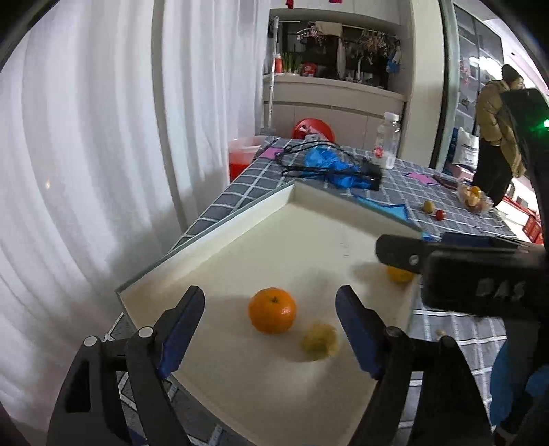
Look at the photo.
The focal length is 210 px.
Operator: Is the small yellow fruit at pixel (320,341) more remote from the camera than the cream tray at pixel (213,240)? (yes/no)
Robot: No.
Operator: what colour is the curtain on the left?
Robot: the curtain on the left is white.
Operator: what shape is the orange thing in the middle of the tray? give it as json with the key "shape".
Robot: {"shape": "round"}
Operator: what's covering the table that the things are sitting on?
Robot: a patterned tablecloth
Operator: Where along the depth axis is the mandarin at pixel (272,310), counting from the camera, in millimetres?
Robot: About 141 millimeters.
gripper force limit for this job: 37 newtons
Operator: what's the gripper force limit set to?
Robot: 37 newtons
